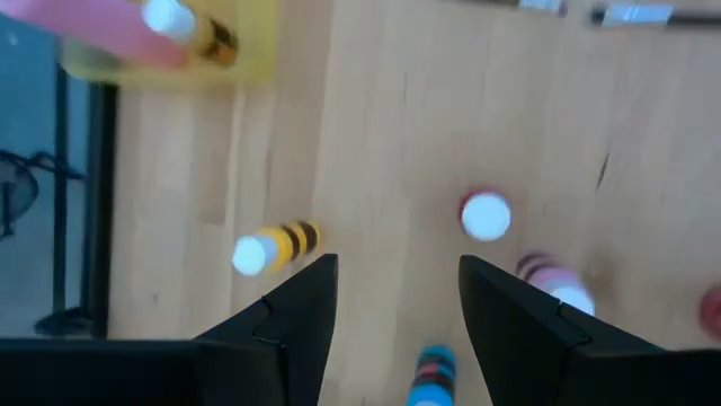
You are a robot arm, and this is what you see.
Suppose a tracker confused the two and placed the yellow paint bottle at column 268, row 248 at the white cap at column 487, row 210's location. In the image, is its error toward the left or right?
=> right
From the camera's view, is the claim 'the yellow paint bottle at column 268, row 248 is not left of the white cap at column 487, row 210' mistaken?
=> yes
Is the horizontal gap from the yellow tray at column 91, row 65 to the right edge bigger than half the image width?
=> yes
Turning the image 90 degrees clockwise, in which half would the yellow tray at column 91, row 65 land, top or bottom?
=> top
